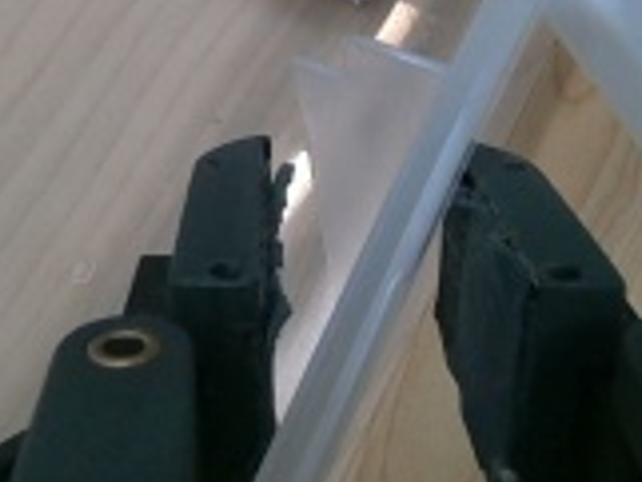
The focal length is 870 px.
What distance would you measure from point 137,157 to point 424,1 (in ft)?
0.264

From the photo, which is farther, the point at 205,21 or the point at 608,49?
the point at 205,21

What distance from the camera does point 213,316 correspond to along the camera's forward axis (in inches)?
3.05

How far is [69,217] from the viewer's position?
0.193 meters

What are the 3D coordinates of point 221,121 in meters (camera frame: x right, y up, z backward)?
(-0.024, 0.028, -0.201)

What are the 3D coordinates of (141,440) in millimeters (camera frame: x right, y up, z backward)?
(-13, -14, -63)

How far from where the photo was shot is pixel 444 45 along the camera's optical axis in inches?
8.15

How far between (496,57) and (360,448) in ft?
0.343

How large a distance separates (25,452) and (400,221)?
0.045 meters

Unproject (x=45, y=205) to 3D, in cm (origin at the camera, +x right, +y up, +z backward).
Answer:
(-6.3, 0.8, -19.4)

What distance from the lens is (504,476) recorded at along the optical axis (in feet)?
0.273

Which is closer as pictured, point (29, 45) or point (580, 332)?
point (580, 332)

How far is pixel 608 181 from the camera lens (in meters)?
0.193

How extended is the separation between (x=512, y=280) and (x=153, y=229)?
0.124m

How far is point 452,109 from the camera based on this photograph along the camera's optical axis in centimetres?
9.0

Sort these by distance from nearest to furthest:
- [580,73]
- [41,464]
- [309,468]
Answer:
[41,464] < [309,468] < [580,73]

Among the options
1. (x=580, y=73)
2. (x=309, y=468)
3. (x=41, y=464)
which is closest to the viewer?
(x=41, y=464)

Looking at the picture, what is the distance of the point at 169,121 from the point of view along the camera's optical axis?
0.661 ft

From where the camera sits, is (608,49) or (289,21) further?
(289,21)

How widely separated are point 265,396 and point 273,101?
0.431 ft

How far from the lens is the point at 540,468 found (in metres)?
0.081

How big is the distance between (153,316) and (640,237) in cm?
13.9

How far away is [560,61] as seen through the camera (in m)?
0.203
